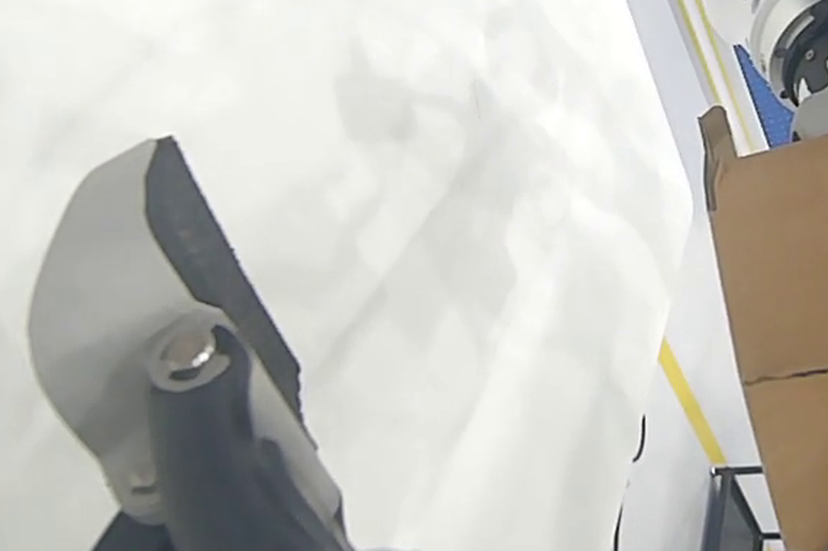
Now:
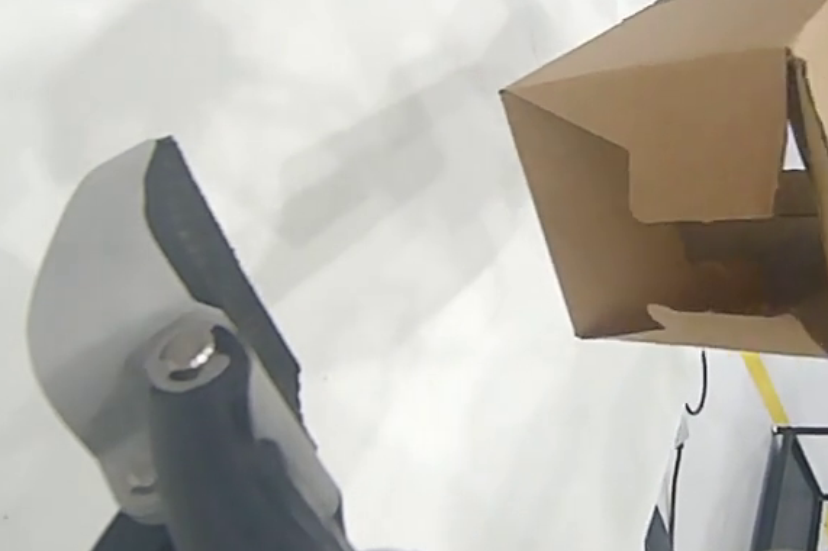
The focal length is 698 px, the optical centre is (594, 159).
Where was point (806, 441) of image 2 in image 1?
[745, 481]
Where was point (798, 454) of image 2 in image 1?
[737, 495]
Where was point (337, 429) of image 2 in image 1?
hidden
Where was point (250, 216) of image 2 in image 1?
hidden
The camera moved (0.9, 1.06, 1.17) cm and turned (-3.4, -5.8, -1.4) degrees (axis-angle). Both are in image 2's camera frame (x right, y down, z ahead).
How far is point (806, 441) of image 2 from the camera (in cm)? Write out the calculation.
Same point in image 1: (745, 481)
Lens distortion: small
Corrected for the turn = (745, 481) rotated by (3.4, 5.8, 1.4) degrees = (808, 444)
Shift in y = 444 - 441 = 3 px, too small to triangulate
Estimated depth: about 242.7 cm
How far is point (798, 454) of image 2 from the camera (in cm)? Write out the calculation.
Same point in image 1: (737, 495)
Lens distortion: small
Corrected for the turn = (737, 495) rotated by (3.4, 5.8, 1.4) degrees = (800, 457)
Shift in y = 457 - 454 = 3 px, too small to triangulate
Estimated depth: about 226.3 cm
